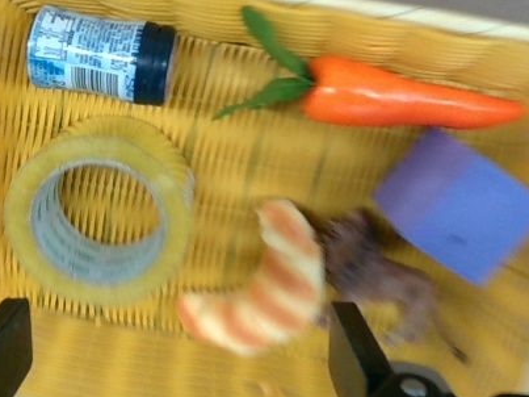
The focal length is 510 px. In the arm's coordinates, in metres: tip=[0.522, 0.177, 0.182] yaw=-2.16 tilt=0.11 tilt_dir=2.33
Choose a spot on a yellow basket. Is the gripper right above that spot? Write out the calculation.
Yellow basket: at (117, 368)
Going straight down, the gripper lands at: (205, 161)
Error right in the image: about -0.061 m
Error up in the image: about -0.135 m
Image right, in the arm's axes = (cos(yaw), sin(yaw)) = (cos(-2.16), sin(-2.16)) = (-0.556, -0.831)
Image up, in the arm's axes = (-sin(yaw), cos(yaw)) = (0.831, -0.556)
Move = error right * image right + error up * image up = -0.061 * (-0.556, -0.831) + (-0.135) * (0.831, -0.556) = (-0.078, 0.126) m
Goal = tip + move = (0.522, 0.177) + (-0.078, 0.126) = (0.444, 0.303) m
Distance to move = sqrt((-0.078)^2 + 0.126^2) = 0.148 m
Lined up (within 0.02 m)? 0.148 >= 0.02, so no
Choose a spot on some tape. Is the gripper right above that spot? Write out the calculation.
Tape: at (85, 270)
Going straight down, the gripper lands at: (205, 161)
Error right in the image: about -0.079 m
Error up in the image: about -0.066 m
Image right, in the arm's axes = (cos(yaw), sin(yaw)) = (cos(-2.16), sin(-2.16)) = (-0.556, -0.831)
Image up, in the arm's axes = (-sin(yaw), cos(yaw)) = (0.831, -0.556)
Move = error right * image right + error up * image up = -0.079 * (-0.556, -0.831) + (-0.066) * (0.831, -0.556) = (-0.011, 0.102) m
Goal = tip + move = (0.522, 0.177) + (-0.011, 0.102) = (0.511, 0.279) m
Distance to move = sqrt((-0.011)^2 + 0.102^2) = 0.103 m
Lined up (within 0.02 m)? 0.103 >= 0.02, so no
